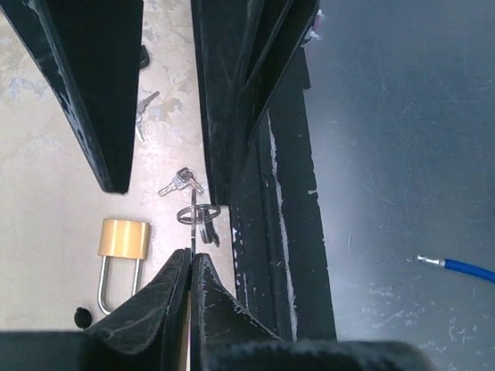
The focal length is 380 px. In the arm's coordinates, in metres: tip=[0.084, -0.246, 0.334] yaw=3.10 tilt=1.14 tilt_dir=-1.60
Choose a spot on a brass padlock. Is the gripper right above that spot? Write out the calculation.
Brass padlock: at (124, 240)
Where the gripper would land: (213, 295)
Error right in the picture ≈ -0.106 m
Error up in the picture ≈ 0.064 m
Picture right, in the arm's axes = (cos(yaw), sin(yaw)) = (cos(3.10), sin(3.10)) = (-0.999, 0.042)
Picture up, in the arm's axes = (-sin(yaw), cos(yaw)) = (-0.042, -0.999)
Move = error right * picture right + error up * picture up = -0.106 * (-0.999, 0.042) + 0.064 * (-0.042, -0.999) = (0.103, -0.068) m
Goal = tip + move = (0.084, -0.246) + (0.103, -0.068) = (0.187, -0.314) m
Distance to move = sqrt(0.103^2 + (-0.068)^2) = 0.123 m
Lined up (within 0.02 m)? 0.123 >= 0.02, so no
